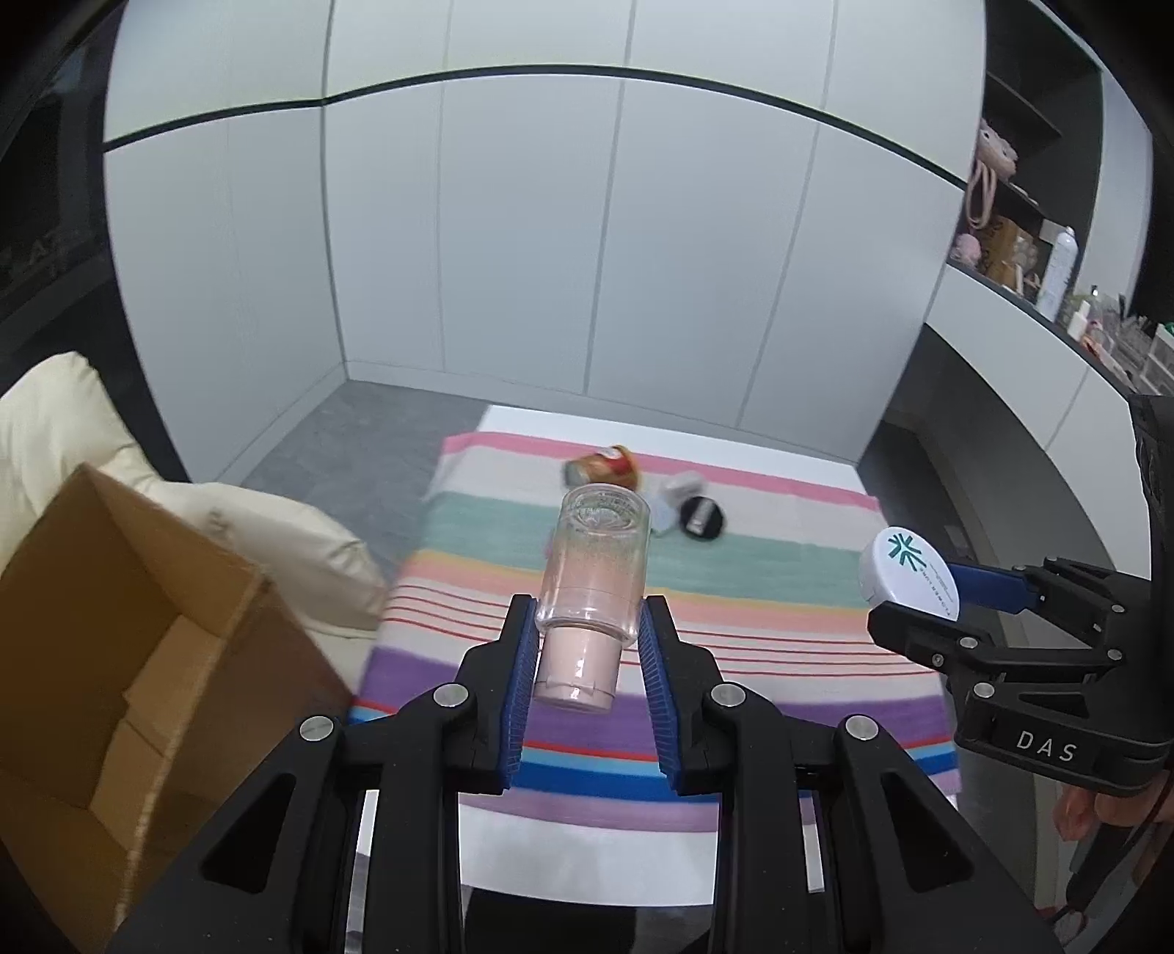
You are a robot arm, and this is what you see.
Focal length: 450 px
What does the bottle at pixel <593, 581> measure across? Approximately 0.026 m.
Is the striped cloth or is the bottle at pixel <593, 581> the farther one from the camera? My answer is the striped cloth.
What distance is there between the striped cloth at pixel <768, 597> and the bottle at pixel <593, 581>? Around 0.353 m, point to point.
